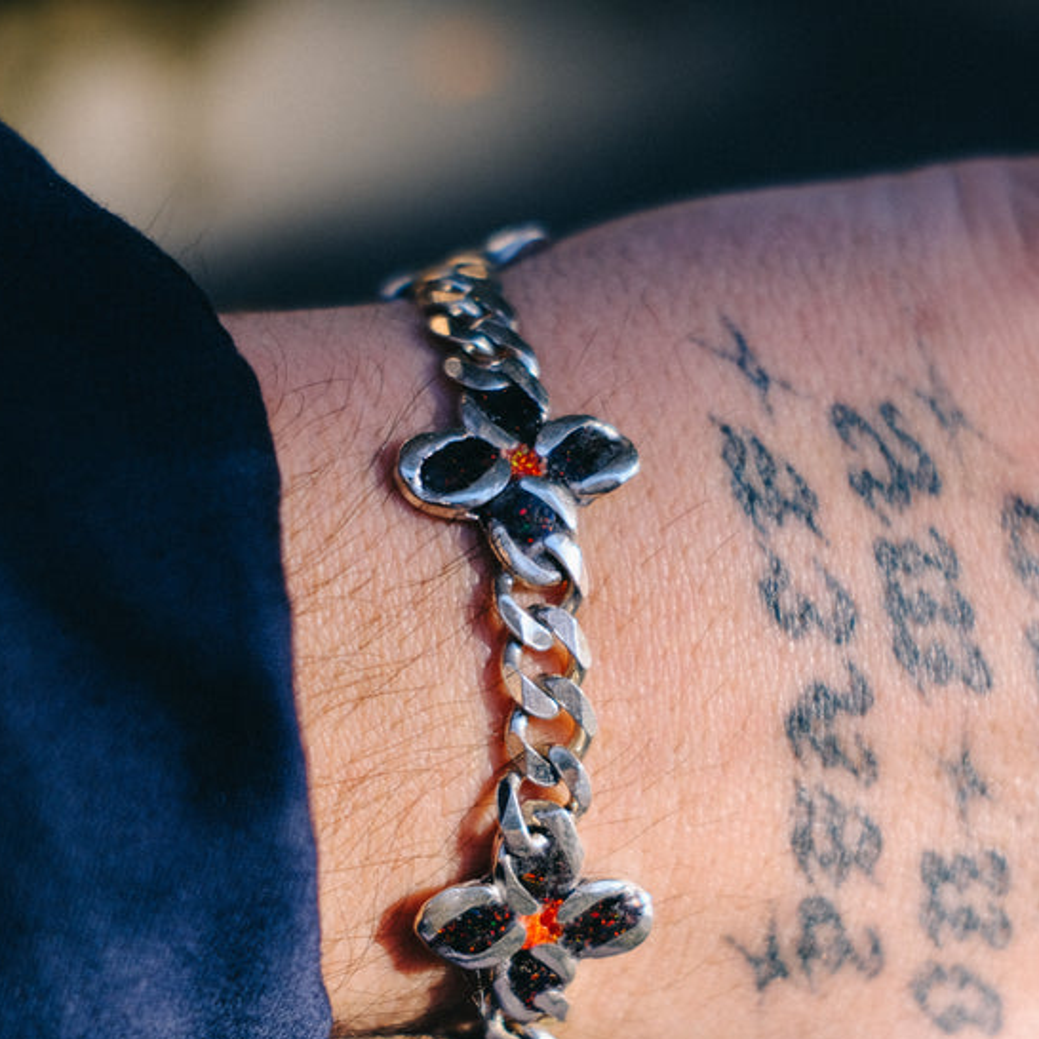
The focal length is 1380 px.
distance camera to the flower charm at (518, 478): 11.1 centimeters
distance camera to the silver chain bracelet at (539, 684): 11.1 centimeters
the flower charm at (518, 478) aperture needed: 1.8 centimeters
